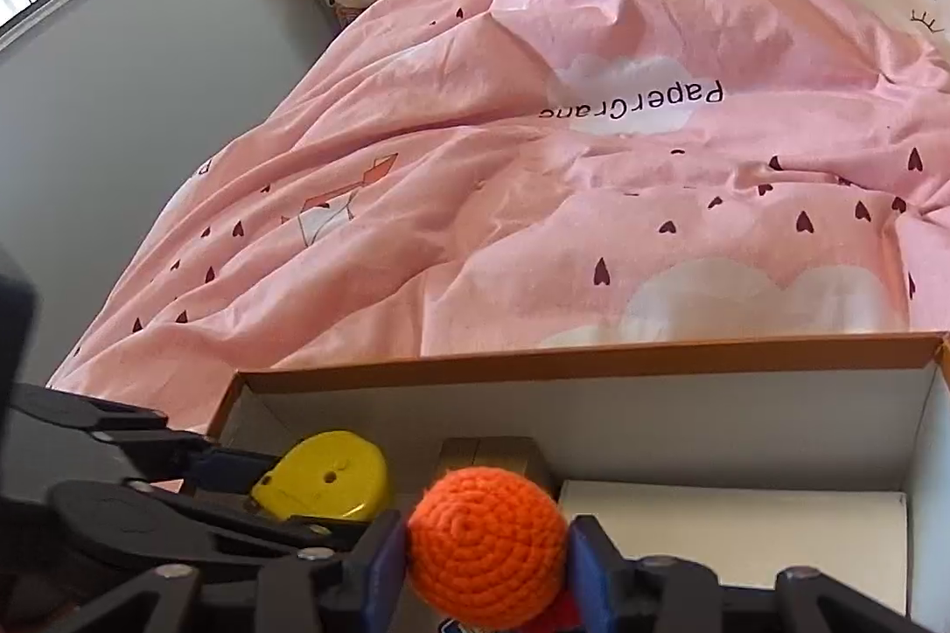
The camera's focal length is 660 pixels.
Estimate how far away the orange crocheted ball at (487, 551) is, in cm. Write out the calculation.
Real size ≈ 3.5 cm
Opposite edges: (487, 467), (487, 629)
Size in pixels = 629 − 467 = 162 px
Distance = focal length × real size / size in pixels = 660 × 3.5 / 162 = 14.3 cm
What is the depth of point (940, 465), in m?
0.186
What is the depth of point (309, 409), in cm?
30.2
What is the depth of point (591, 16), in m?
0.507
